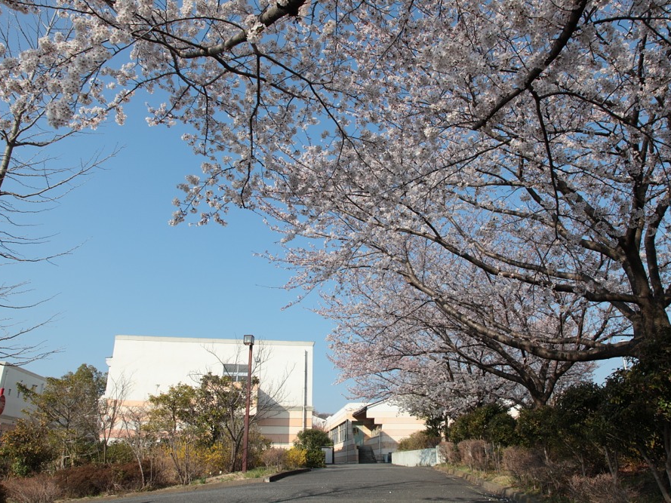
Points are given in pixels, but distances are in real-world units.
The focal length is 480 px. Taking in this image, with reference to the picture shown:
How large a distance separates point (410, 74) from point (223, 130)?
2.36 m

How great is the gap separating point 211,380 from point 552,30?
1575 cm

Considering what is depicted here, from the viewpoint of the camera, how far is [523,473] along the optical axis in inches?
323

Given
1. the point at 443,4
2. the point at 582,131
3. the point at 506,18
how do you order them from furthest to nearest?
the point at 582,131
the point at 443,4
the point at 506,18

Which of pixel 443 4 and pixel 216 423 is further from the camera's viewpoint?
pixel 216 423

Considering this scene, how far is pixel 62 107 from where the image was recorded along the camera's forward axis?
373cm

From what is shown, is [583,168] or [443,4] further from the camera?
[583,168]

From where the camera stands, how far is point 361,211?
7.97m

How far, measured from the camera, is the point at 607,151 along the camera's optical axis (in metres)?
6.44

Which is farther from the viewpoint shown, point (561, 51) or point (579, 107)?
point (579, 107)

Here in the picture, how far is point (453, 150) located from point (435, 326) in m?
4.30

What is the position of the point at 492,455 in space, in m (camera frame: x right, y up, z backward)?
(3.78, -4.93, -11.55)

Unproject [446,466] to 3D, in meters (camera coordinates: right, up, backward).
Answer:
(3.81, -7.39, -16.46)

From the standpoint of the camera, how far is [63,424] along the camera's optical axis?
53.9ft

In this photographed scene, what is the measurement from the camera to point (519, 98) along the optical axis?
5.64 metres

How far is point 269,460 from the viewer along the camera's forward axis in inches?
653

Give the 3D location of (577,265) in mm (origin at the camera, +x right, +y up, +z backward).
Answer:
(3774, -224, -7498)

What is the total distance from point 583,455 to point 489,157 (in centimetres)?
426

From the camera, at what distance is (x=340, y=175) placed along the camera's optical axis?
586cm

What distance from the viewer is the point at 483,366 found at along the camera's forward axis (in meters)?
10.5

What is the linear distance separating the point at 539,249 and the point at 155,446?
11.6 m

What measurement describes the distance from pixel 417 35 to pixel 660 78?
274cm

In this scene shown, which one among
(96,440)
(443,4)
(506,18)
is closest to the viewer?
(506,18)
